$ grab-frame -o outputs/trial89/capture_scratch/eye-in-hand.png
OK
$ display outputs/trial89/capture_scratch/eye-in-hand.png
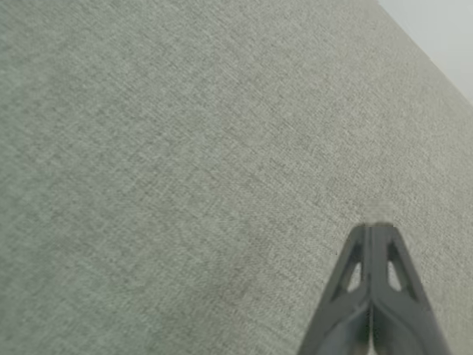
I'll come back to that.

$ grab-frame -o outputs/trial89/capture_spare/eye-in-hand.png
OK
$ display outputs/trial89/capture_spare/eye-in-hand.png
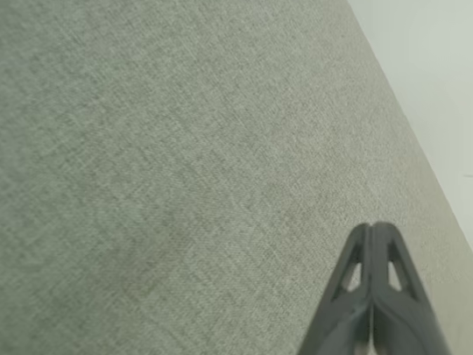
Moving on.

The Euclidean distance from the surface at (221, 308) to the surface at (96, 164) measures 70 mm.
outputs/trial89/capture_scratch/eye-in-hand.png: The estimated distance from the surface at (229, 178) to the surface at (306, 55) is 108 mm.
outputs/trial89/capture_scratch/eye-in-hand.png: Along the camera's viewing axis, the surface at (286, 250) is 164 mm out.
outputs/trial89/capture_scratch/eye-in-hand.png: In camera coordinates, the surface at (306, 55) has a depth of 242 mm.
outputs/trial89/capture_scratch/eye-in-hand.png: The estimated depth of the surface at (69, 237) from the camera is 137 mm.
